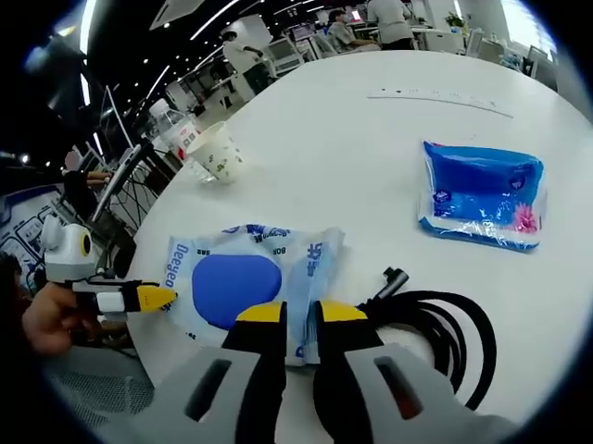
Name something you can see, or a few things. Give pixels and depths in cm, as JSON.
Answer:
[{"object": "white table", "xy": [388, 120], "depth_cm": 22.6}]

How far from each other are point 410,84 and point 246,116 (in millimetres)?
422

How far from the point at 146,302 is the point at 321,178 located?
0.763ft

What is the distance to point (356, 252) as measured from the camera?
14.5cm

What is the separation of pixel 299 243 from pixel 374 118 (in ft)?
0.693

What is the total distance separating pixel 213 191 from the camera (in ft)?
0.956

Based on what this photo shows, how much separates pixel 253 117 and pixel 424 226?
455 millimetres

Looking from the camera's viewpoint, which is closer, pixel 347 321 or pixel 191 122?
pixel 347 321

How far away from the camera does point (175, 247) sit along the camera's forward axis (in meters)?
0.209

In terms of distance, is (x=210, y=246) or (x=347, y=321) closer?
(x=347, y=321)

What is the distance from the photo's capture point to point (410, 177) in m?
0.163

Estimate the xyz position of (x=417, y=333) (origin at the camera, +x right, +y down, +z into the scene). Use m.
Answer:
(0.075, 0.073, 0.093)

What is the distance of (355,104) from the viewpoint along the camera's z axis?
288 mm

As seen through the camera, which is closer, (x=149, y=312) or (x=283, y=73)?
(x=149, y=312)

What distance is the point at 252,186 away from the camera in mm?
251

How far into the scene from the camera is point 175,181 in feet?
1.363

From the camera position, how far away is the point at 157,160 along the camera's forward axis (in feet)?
1.947

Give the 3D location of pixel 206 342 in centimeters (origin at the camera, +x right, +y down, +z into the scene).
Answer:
(-8.8, 11.6, 14.2)
